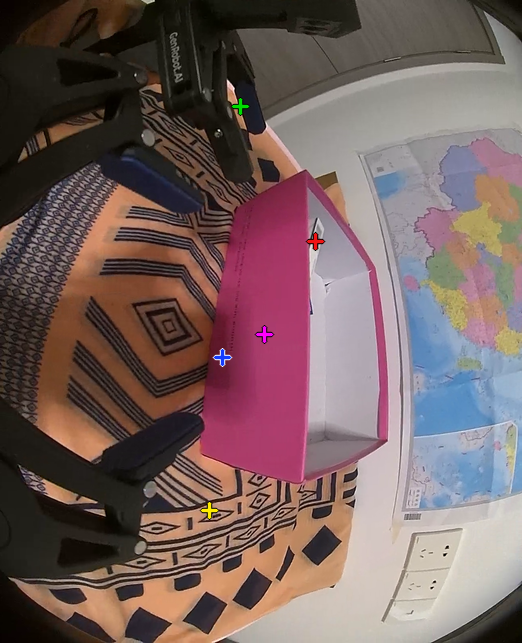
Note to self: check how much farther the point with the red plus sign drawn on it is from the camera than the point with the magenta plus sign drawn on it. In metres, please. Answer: Roughly 0.049 m
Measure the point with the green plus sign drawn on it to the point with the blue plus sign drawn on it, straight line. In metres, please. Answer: Roughly 0.232 m
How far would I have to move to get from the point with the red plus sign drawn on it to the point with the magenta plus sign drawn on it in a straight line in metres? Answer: Roughly 0.112 m
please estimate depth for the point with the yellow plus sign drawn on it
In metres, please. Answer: Roughly 0.172 m
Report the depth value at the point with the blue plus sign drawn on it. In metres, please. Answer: Roughly 0.211 m
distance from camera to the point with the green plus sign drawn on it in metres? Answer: Roughly 0.166 m
